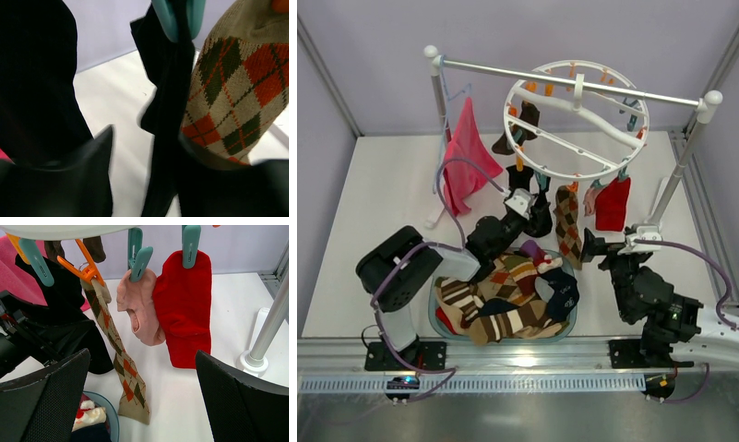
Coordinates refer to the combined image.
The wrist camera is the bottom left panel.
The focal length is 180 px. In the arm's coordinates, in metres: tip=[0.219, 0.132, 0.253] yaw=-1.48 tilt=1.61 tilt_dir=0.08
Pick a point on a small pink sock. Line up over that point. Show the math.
Small pink sock: pixel (137, 308)
Where the gripper would land: (161, 430)
Offset right in the picture: about -0.012 m
Offset up in the picture: about 0.091 m
Picture right, in the arm's axes = (cos(yaw), sin(yaw)) = (cos(-1.48), sin(-1.48)) = (0.091, -0.996)
Picture up, in the arm's axes = (-sin(yaw), cos(yaw)) = (0.996, 0.091)
Move = offset right * picture right + offset up * picture up = -0.012 * (0.091, -0.996) + 0.091 * (0.996, 0.091) = (0.090, 0.020) m
Goal = tip + move = (0.219, 0.132) + (0.090, 0.020) = (0.309, 0.152) m
Length of the move = sqrt(0.090^2 + 0.020^2) = 0.092 m
Lined up to begin with (within 0.02 m)? 0.092 >= 0.02, so no
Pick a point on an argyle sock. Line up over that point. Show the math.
Argyle sock: pixel (122, 360)
Where the gripper would land: (161, 430)
Offset right in the picture: about -0.058 m
Offset up in the picture: about 0.090 m
Picture right, in the arm's axes = (cos(yaw), sin(yaw)) = (cos(-1.48), sin(-1.48)) = (0.091, -0.996)
Picture up, in the arm's axes = (-sin(yaw), cos(yaw)) = (0.996, 0.091)
Move = offset right * picture right + offset up * picture up = -0.058 * (0.091, -0.996) + 0.090 * (0.996, 0.091) = (0.084, 0.066) m
Goal = tip + move = (0.219, 0.132) + (0.084, 0.066) = (0.303, 0.198) m
Length of the move = sqrt(0.084^2 + 0.066^2) = 0.107 m
Lined up to begin with (within 0.02 m)? 0.107 >= 0.02, so no
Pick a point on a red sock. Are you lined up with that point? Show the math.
Red sock: pixel (185, 311)
Where the gripper would land: (161, 430)
Offset right in the picture: about 0.054 m
Offset up in the picture: about 0.108 m
Picture right, in the arm's axes = (cos(yaw), sin(yaw)) = (cos(-1.48), sin(-1.48)) = (0.091, -0.996)
Picture up, in the arm's axes = (-sin(yaw), cos(yaw)) = (0.996, 0.091)
Move = offset right * picture right + offset up * picture up = 0.054 * (0.091, -0.996) + 0.108 * (0.996, 0.091) = (0.112, -0.044) m
Goal = tip + move = (0.219, 0.132) + (0.112, -0.044) = (0.331, 0.088) m
Length of the move = sqrt(0.112^2 + (-0.044)^2) = 0.120 m
Lined up (within 0.02 m)? 0.120 >= 0.02, so no
